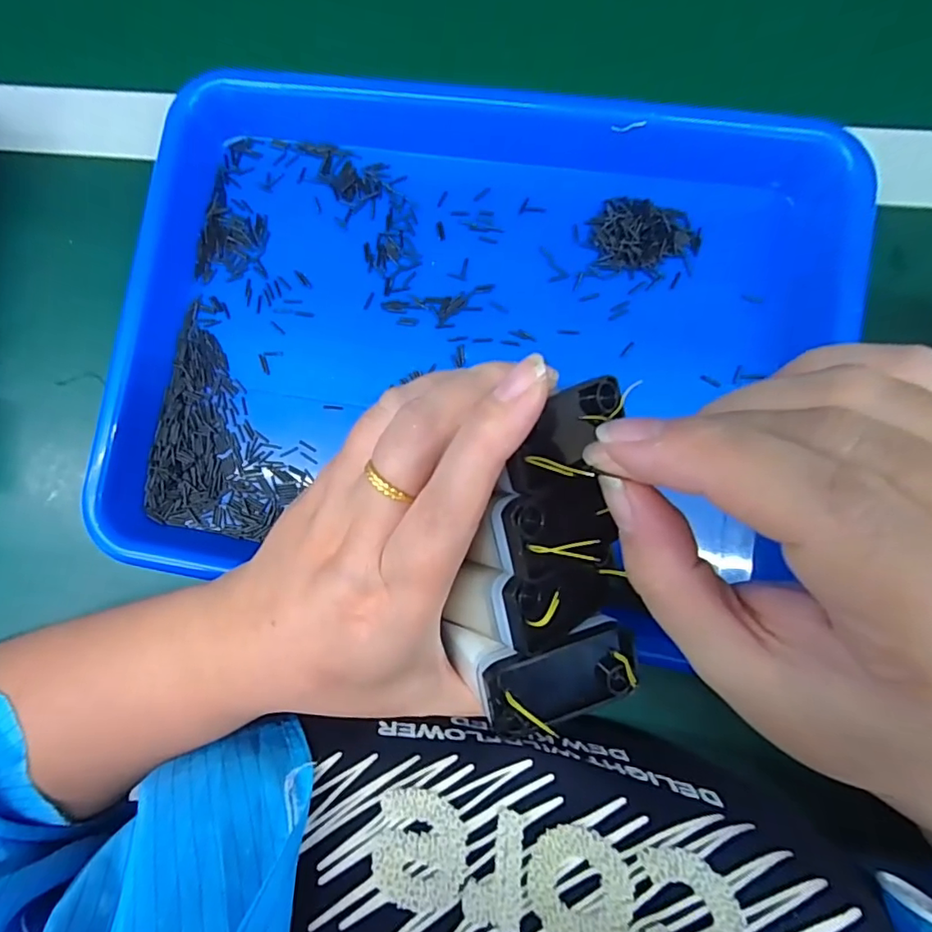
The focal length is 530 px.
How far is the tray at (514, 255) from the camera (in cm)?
25.8
